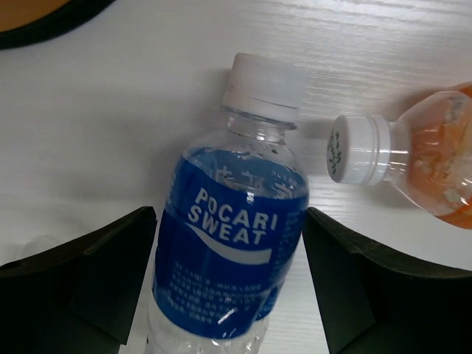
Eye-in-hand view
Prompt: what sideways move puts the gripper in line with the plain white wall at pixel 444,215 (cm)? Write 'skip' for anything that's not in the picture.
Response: skip

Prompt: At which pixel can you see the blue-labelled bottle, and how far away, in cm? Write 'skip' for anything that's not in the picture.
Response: 236,266, 10.8 cm

